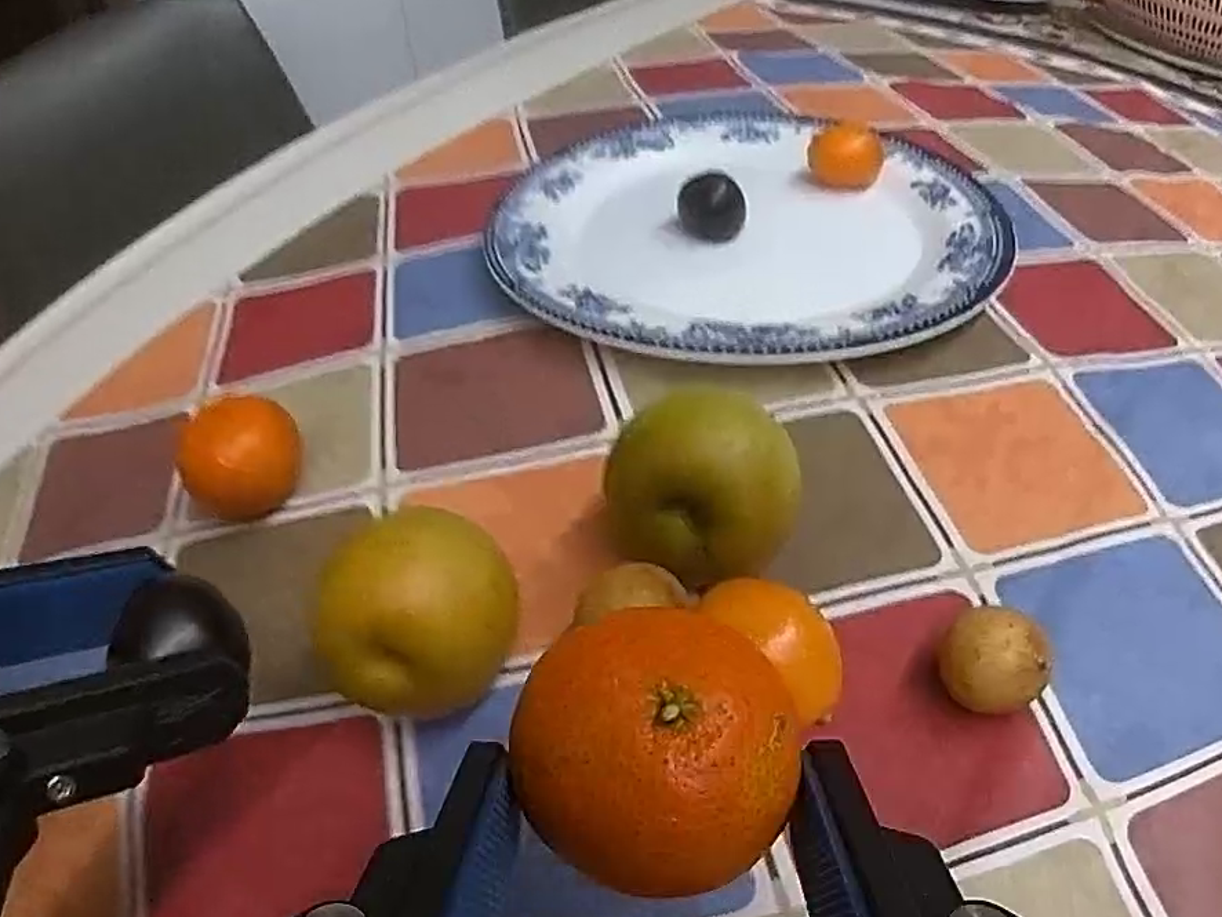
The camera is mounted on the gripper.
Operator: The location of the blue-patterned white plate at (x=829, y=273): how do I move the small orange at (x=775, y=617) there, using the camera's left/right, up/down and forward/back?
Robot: 4.2 centimetres to the right, then 11.8 centimetres up, then 13.7 centimetres forward
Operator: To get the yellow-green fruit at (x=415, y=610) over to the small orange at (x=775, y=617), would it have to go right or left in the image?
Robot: Right
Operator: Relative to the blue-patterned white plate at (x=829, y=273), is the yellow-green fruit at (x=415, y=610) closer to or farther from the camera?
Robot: Closer
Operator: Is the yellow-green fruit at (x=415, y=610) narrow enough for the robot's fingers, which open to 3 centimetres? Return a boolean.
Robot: False
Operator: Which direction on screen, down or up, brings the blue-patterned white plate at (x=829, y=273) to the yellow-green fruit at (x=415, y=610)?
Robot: Down
